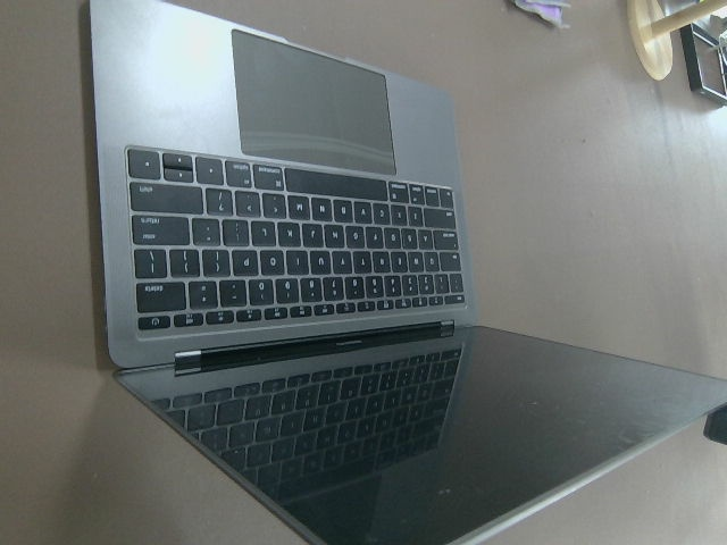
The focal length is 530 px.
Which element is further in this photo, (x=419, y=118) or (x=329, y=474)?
(x=419, y=118)

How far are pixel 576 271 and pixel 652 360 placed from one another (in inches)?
8.38

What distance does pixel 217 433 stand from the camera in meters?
0.214

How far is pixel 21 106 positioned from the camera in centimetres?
26.7

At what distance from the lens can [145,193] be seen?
0.965ft

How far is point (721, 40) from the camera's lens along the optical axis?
1.085m

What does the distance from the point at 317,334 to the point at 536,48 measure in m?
0.467

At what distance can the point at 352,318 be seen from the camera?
0.377m

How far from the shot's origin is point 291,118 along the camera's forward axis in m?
0.365

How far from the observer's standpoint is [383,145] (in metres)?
0.419

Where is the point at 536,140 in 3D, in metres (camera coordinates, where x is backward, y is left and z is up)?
(-0.592, -0.193, 0.152)

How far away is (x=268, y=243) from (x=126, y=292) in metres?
0.092

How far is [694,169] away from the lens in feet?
3.049

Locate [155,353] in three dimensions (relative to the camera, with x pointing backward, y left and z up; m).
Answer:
(-0.287, 0.113, -0.042)

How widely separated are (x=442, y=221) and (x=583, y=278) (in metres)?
0.256

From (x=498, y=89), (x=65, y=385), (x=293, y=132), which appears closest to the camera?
(x=65, y=385)

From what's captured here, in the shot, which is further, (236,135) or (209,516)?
(236,135)

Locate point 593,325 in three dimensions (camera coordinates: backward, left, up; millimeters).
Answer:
(-621, -269, -58)

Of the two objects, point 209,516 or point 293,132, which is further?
point 293,132

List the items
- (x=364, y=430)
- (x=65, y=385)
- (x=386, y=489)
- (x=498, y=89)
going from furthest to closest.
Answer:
(x=498, y=89) → (x=65, y=385) → (x=364, y=430) → (x=386, y=489)

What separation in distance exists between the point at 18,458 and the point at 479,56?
1.678 feet

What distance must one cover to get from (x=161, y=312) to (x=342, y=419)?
126 mm

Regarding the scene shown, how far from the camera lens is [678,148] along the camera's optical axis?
89.3 centimetres
